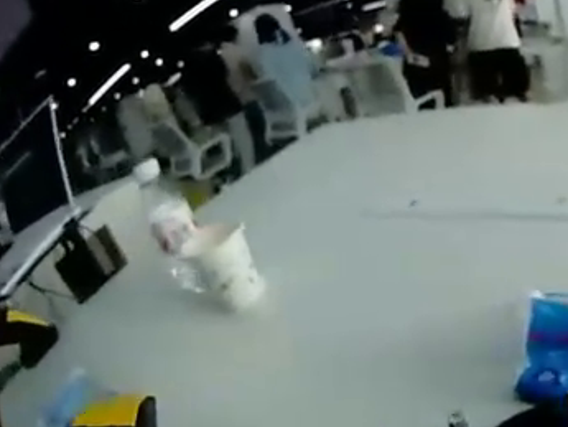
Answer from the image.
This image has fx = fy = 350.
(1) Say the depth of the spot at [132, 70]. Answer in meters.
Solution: It's roughly 4.724 m from the lens.
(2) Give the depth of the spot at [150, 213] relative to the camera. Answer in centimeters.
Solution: That's 40.0 cm.
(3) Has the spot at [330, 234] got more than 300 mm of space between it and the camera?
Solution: Yes.
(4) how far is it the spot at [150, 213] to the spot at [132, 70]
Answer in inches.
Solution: Straight line: 210.5 in.
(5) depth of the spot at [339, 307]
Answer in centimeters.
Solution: Looks like 30.9 cm.
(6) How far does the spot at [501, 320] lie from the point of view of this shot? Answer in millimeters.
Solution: 216 mm or so.
